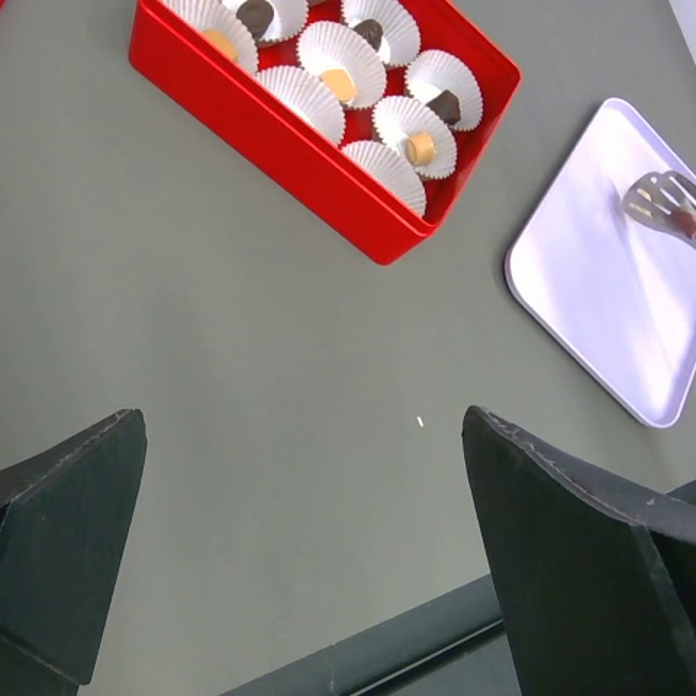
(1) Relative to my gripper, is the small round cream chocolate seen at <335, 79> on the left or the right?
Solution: Right, that's it.
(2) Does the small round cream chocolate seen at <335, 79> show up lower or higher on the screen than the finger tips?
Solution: In the picture, the small round cream chocolate seen at <335, 79> appears higher than the finger tips.
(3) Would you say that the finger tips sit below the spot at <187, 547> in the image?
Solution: No.
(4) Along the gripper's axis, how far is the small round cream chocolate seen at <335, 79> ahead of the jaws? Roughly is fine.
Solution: Approximately 0.37 m.
